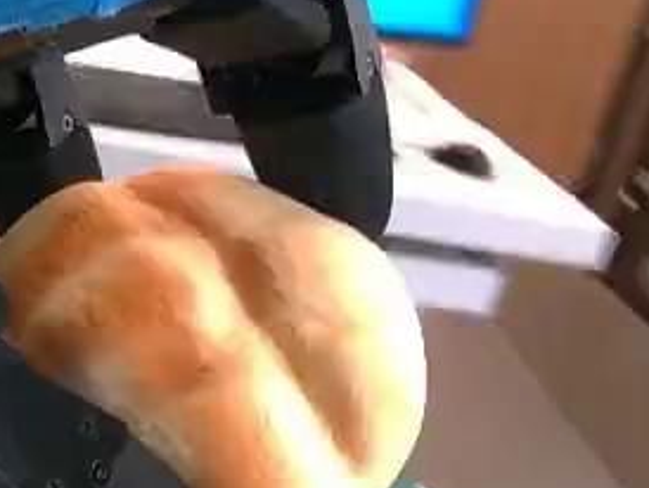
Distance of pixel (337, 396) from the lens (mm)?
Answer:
roughly 137 mm
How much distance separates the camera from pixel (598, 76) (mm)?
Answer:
roughly 2829 mm
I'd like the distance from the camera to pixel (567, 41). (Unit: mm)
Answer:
roughly 2774 mm
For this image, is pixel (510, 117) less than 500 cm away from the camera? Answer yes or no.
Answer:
yes
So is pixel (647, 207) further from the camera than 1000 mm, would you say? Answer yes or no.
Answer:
yes
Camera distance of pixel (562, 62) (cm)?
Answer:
roughly 279.3 cm
